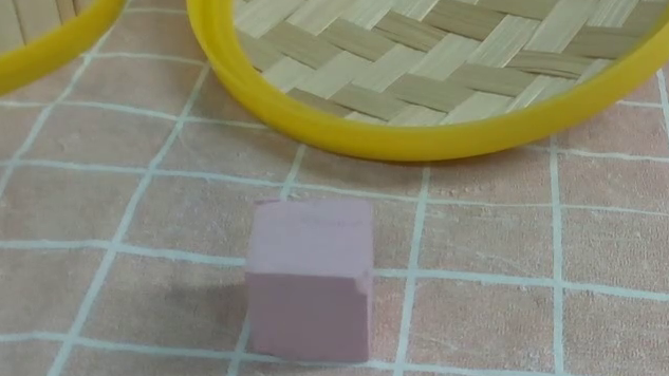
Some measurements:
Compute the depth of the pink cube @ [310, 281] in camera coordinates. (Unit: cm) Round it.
27 cm.
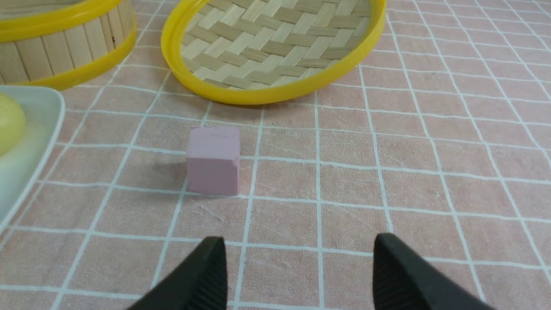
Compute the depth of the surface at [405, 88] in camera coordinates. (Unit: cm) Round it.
40 cm.
